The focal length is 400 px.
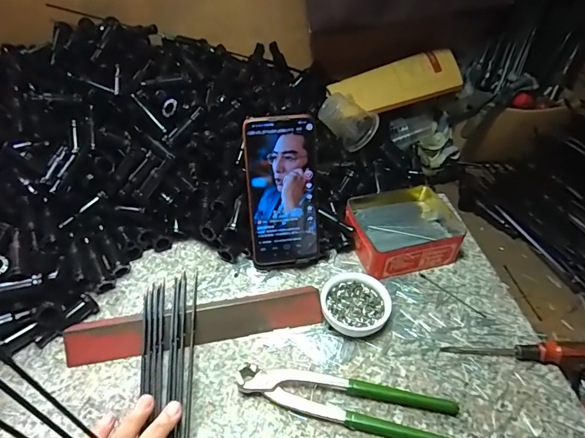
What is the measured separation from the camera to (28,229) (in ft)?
1.509

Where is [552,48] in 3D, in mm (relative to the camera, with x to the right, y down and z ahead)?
(419, -276, 662)

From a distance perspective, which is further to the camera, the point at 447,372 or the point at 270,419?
the point at 447,372

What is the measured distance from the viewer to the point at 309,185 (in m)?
0.455

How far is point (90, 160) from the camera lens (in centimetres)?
49.1

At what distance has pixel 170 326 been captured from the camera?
40.1cm

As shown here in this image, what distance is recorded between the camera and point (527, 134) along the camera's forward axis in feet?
2.207

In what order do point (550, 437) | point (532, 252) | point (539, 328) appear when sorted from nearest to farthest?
point (550, 437) < point (539, 328) < point (532, 252)

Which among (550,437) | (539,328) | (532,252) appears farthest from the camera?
(532,252)

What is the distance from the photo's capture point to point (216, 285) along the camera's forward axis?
18.79 inches

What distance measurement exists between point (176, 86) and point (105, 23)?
15.4 centimetres

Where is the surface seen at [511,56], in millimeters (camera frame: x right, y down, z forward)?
(337, -250, 632)

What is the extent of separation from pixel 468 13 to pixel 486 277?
40.0 centimetres

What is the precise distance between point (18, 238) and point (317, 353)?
1.176 ft

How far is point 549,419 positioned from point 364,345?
0.174 m

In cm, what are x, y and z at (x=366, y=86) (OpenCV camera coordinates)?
(11.9, -21.3, 65.3)

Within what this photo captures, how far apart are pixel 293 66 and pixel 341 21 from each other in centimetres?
13.4

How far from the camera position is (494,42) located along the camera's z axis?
625 millimetres

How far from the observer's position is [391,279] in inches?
19.25

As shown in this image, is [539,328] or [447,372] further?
[539,328]

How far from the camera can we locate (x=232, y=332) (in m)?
0.426

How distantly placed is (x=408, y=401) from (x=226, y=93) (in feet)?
1.441
